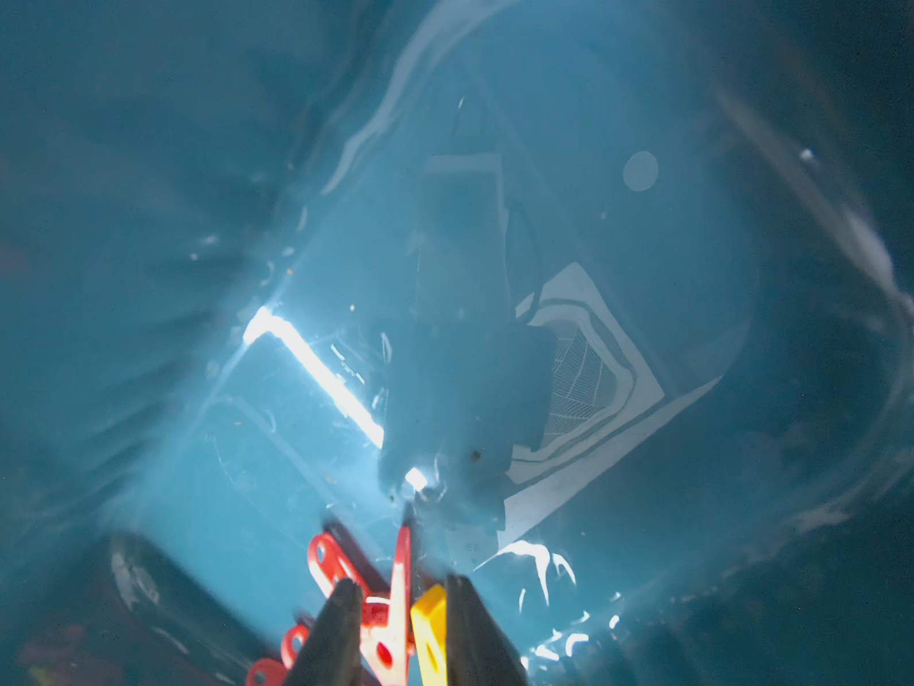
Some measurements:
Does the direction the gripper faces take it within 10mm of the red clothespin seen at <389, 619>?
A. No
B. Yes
A
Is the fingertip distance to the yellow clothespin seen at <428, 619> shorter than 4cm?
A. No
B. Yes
B
